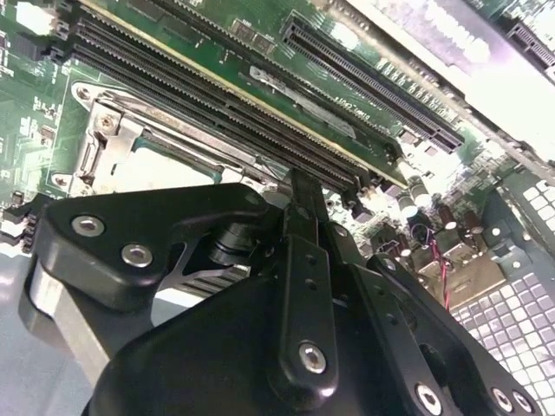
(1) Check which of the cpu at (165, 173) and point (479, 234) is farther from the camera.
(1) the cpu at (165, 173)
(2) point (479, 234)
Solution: 2
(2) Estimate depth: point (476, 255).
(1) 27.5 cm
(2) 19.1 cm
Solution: 2
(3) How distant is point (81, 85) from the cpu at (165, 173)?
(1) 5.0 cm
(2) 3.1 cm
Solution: 1
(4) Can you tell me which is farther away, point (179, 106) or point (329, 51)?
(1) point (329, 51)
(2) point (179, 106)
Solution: 2
